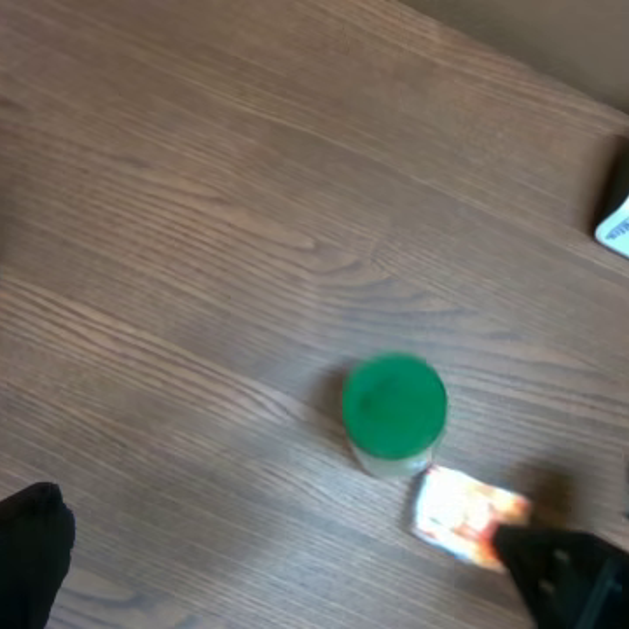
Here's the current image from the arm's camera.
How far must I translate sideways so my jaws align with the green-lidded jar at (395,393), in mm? 32 millimetres to the right
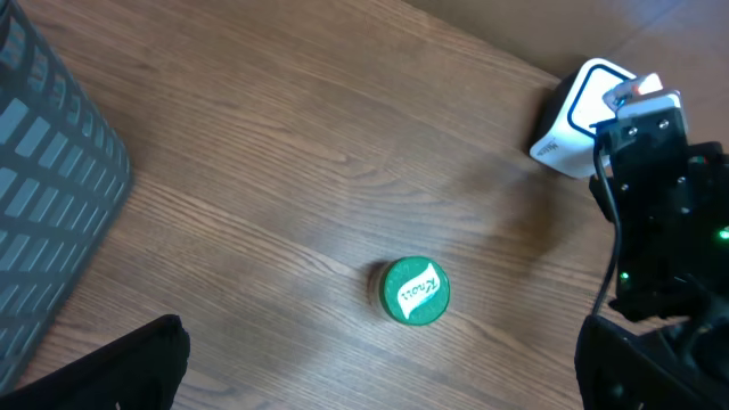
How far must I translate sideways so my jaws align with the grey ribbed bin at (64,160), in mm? 212 millimetres to the left
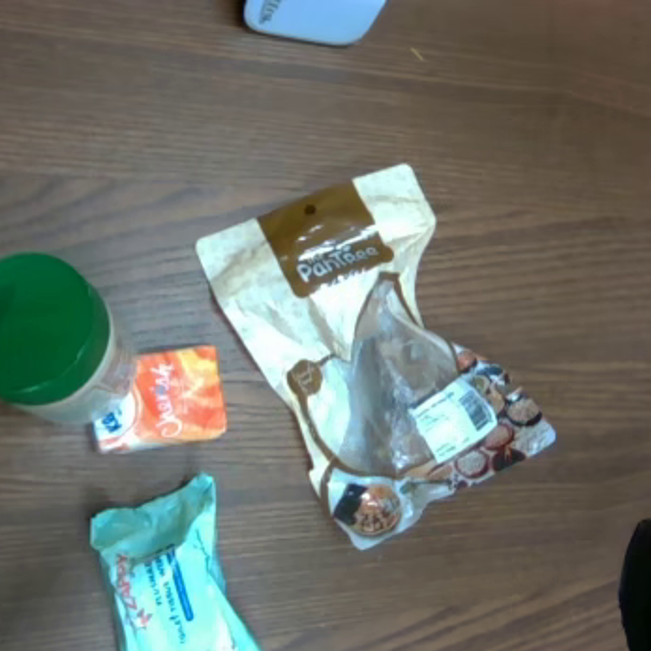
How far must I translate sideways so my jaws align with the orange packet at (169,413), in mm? 58 millimetres to the left
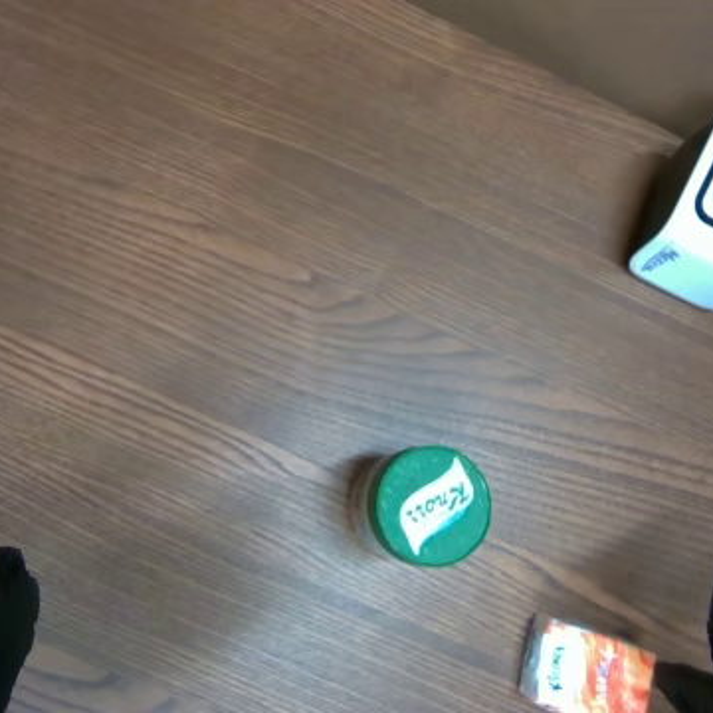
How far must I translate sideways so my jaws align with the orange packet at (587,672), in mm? 152 millimetres to the right
